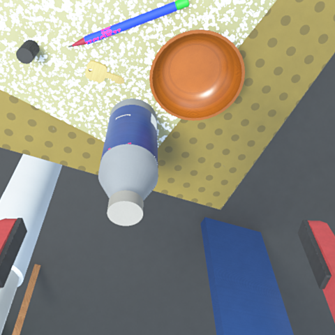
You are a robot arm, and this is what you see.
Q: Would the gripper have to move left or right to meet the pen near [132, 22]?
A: Left.
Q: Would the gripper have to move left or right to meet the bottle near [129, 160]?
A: Left.
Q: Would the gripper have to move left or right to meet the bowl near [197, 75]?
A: Right.
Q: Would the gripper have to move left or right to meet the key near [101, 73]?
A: Left.
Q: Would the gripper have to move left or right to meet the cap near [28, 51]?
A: Left.
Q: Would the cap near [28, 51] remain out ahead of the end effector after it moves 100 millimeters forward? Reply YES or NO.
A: YES.
